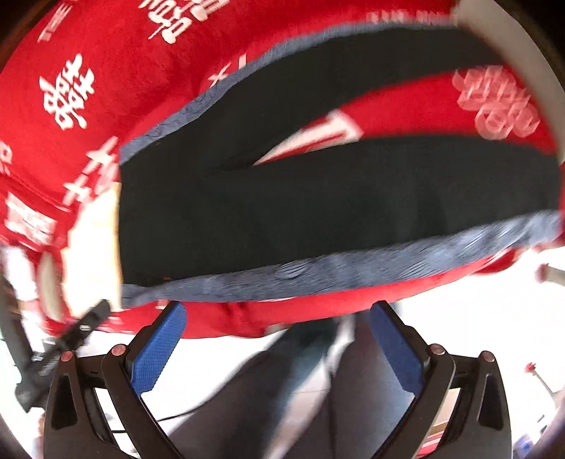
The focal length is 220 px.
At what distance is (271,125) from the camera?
0.254 m

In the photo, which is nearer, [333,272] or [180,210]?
[333,272]

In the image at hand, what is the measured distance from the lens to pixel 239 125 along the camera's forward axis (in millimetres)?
273

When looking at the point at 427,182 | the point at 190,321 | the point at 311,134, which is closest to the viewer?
the point at 427,182

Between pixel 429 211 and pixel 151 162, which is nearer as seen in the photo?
pixel 429 211

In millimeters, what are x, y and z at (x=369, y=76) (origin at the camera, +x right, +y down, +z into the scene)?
(119, -214, 202)

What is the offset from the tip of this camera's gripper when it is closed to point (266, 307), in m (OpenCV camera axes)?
(-0.017, 0.061, 0.182)

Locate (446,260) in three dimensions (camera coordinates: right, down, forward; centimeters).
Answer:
(19.1, 2.1, 19.1)

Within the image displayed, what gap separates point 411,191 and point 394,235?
5.2cm

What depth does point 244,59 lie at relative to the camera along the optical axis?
298 millimetres

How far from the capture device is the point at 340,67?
21.6cm

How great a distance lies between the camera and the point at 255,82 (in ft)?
0.875

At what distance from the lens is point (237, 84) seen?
0.283 m

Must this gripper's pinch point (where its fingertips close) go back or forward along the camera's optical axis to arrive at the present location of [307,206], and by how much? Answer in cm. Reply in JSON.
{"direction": "forward", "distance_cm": 10.7}

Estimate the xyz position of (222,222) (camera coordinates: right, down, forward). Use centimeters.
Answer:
(-7.1, -2.4, 27.5)

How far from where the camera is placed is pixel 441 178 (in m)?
0.184

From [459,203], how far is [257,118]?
27.7cm

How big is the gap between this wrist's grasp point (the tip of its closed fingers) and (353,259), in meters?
0.126

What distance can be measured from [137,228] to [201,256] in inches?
6.41

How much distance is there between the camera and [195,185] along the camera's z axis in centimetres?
29.5

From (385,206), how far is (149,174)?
1.281 ft

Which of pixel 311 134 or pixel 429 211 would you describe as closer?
pixel 429 211

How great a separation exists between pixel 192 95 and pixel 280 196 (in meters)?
0.343

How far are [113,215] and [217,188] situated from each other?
316mm

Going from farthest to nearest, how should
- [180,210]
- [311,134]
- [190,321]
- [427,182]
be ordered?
[190,321] > [180,210] > [311,134] > [427,182]

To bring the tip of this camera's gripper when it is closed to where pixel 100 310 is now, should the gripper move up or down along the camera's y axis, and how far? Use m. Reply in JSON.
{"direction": "down", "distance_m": 0.023}

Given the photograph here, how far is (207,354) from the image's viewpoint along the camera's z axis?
0.994 m
